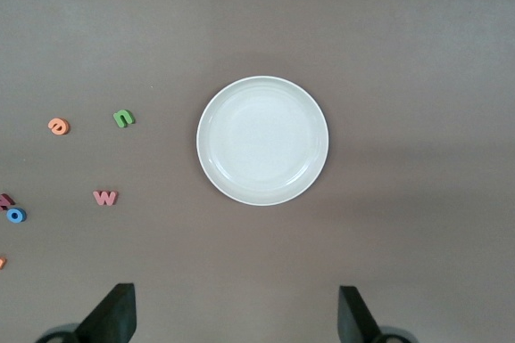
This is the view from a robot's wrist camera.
Q: Quick check: width of the beige plate?
A: 199 millimeters
Q: Camera-to-beige plate range?
A: 536 millimeters
